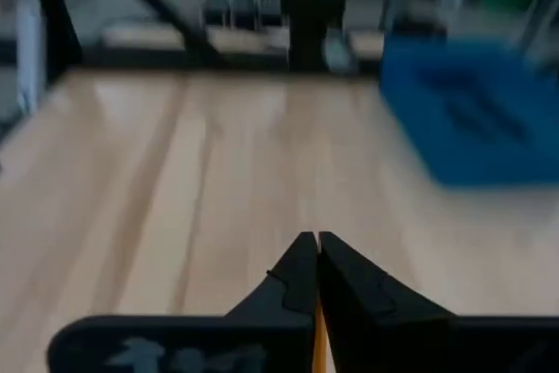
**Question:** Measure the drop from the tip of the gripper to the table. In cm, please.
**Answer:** 14.9

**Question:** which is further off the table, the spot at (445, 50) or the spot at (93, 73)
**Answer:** spot at (445, 50)

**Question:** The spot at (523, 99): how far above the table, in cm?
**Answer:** 3.1

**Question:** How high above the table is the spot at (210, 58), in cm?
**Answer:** 1.9

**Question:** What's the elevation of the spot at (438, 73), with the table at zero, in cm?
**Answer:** 1.8

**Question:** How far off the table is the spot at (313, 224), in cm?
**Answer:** 0.0

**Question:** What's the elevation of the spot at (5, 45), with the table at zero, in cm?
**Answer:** 1.7

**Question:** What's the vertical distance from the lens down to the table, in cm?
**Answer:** 23.8

